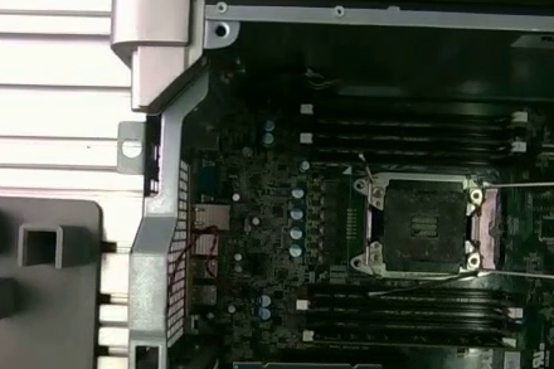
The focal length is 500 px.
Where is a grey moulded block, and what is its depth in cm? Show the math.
Pixel: (61, 246)
Edge pixels: (17, 245), (92, 248)
Span in pixels = √((92 - 17)² + (248 - 245)²) = 75 px
Physical span ≈ 5.4 cm
Depth = focal length · physical span / span in pixels = 500 · 5.4 / 75 = 36.0 cm
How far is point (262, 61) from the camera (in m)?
0.284
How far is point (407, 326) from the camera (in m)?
0.359
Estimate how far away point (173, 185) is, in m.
0.226
